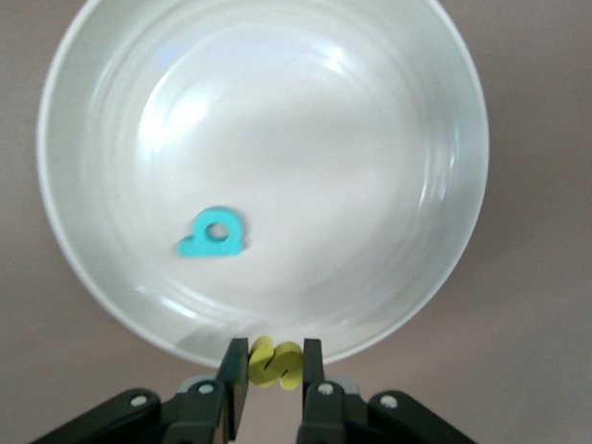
what depth is the beige plate seen at column 366, row 157 at
A: 92 mm B: 188 mm
-> B
what depth is pixel column 552, row 133 at
A: 201 mm B: 451 mm C: 301 mm D: 134 mm
-> A
what depth is pixel column 552, row 332 at
A: 238 mm B: 165 mm
-> A
what depth is pixel column 110, row 326 at
A: 380 mm B: 1281 mm C: 698 mm D: 207 mm
-> D
what depth is pixel column 116, row 128 at
A: 281 mm B: 167 mm
-> B
what depth is pixel column 93, row 27 at
A: 146 mm B: 81 mm C: 262 mm
-> A
